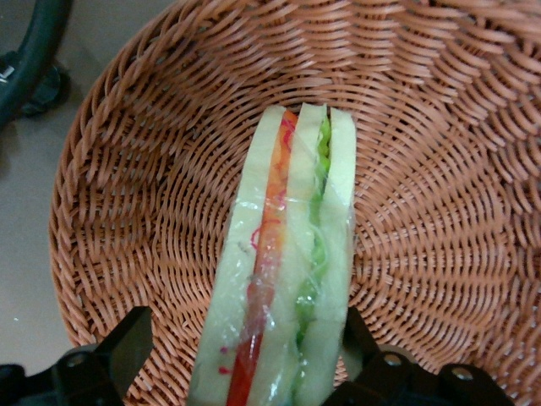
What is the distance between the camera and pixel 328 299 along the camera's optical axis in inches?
4.67

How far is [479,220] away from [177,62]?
0.588ft

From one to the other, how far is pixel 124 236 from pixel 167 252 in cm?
2.9

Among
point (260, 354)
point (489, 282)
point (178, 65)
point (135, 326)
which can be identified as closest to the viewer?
point (260, 354)

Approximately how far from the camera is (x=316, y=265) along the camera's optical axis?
4.86 inches

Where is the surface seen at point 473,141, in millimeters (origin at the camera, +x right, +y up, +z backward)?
(107, 35, -174)

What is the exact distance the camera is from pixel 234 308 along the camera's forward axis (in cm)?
11.5

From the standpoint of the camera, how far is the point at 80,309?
0.186 metres

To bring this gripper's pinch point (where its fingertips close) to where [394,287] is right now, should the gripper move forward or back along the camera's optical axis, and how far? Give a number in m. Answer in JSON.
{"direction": "forward", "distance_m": 0.029}

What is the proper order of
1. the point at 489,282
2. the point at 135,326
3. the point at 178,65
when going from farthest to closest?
the point at 489,282
the point at 178,65
the point at 135,326

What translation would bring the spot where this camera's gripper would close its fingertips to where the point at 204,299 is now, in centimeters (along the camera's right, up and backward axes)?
(-3.3, -0.8, -5.2)

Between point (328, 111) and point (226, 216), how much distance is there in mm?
85

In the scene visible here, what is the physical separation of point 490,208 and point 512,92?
0.204 ft

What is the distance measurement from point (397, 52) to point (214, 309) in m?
0.145

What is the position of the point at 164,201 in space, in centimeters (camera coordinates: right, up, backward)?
(-6.8, 0.4, -20.7)

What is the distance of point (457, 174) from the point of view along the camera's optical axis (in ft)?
0.573

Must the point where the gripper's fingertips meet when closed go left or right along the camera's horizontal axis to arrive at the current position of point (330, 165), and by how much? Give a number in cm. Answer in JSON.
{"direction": "right", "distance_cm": 3.9}

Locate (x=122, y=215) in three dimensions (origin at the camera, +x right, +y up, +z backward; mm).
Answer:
(-90, -5, -196)

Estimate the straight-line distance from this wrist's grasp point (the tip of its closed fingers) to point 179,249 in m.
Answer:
0.073

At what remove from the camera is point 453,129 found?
0.569 feet

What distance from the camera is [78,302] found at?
18.5 cm

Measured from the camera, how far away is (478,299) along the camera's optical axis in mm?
187

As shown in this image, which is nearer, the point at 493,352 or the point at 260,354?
the point at 260,354

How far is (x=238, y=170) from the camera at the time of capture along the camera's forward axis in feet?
0.637

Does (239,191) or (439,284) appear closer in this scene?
(239,191)

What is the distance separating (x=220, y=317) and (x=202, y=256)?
10.0 cm

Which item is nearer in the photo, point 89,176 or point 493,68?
point 493,68
